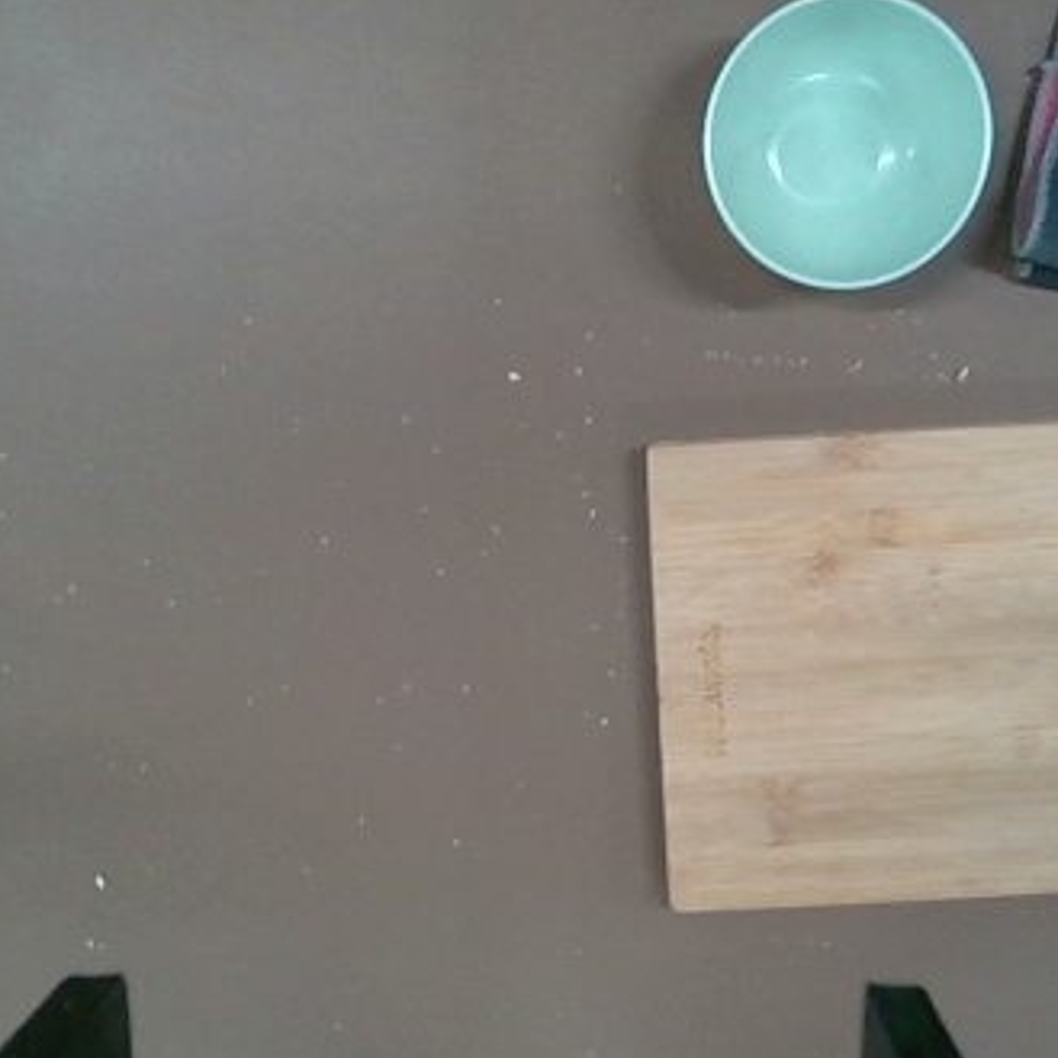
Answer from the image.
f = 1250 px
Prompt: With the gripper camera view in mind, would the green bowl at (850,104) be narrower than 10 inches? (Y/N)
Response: Y.

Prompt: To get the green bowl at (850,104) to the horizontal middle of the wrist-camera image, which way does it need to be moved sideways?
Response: Left.

